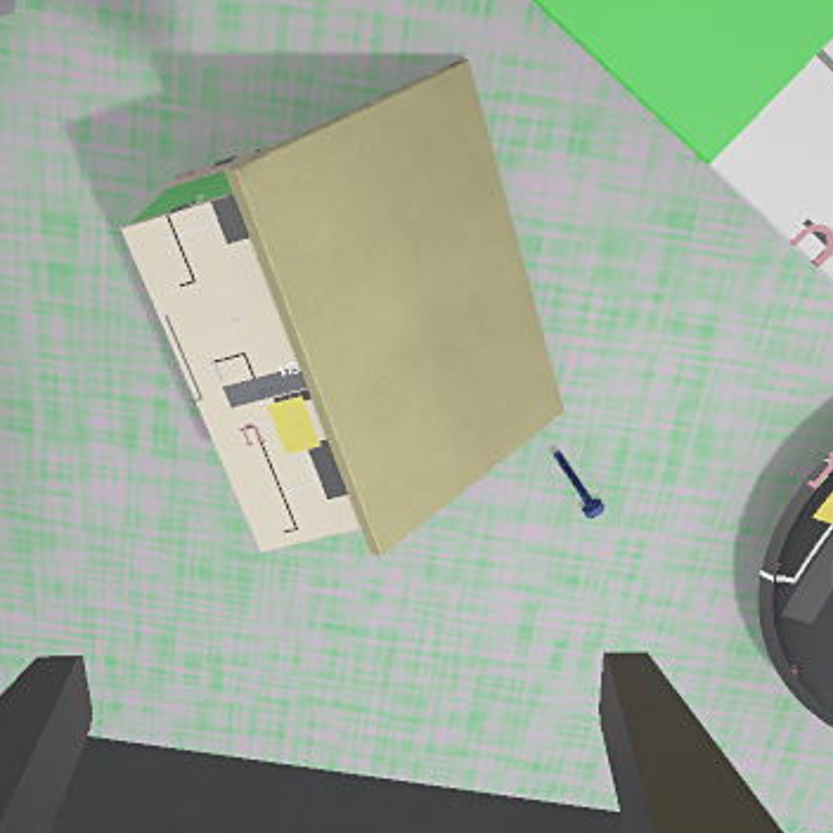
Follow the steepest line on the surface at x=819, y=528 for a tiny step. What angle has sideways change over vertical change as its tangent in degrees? 65 degrees
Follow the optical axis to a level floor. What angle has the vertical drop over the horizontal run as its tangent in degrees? 64 degrees
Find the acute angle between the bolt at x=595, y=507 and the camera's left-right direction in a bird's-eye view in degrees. 57 degrees
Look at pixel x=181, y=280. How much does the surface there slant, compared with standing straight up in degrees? 90 degrees
